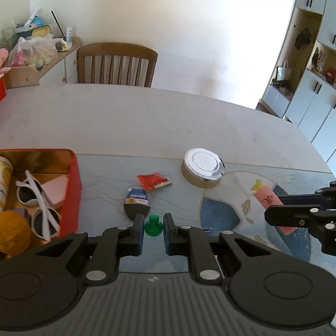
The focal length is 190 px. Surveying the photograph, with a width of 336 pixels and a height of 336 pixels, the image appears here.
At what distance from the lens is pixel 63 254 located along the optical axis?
0.07m

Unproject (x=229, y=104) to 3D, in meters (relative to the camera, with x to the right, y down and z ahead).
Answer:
(0.205, -0.210, 0.599)

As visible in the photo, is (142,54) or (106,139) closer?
(106,139)

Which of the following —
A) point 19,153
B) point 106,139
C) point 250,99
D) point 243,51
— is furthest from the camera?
point 250,99

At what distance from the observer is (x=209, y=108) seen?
21.20 inches

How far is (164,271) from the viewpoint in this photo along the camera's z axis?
21.5 centimetres

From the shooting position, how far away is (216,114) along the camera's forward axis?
52.3 centimetres

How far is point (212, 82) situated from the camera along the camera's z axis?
1.21 metres

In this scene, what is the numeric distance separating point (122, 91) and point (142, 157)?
0.27 m

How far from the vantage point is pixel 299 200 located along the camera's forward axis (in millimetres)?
153

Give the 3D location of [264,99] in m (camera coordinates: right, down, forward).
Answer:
(1.627, -1.135, 2.783)

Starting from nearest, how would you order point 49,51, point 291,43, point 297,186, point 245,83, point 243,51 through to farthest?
point 297,186
point 49,51
point 243,51
point 245,83
point 291,43

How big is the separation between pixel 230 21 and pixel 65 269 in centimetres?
132.7

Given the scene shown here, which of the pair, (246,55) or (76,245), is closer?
(76,245)

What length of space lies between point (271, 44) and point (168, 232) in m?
1.46

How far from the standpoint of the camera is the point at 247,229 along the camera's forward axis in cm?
28.3

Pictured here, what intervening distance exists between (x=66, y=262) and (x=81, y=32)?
48.09 inches

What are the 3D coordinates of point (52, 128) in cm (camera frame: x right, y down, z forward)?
(-24.4, -8.7, 35.2)

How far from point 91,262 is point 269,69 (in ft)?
5.08

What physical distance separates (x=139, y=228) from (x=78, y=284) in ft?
0.22

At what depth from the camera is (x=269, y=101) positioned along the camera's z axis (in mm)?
2668

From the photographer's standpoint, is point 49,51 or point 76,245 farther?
point 49,51

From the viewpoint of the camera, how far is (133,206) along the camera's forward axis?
0.26 m
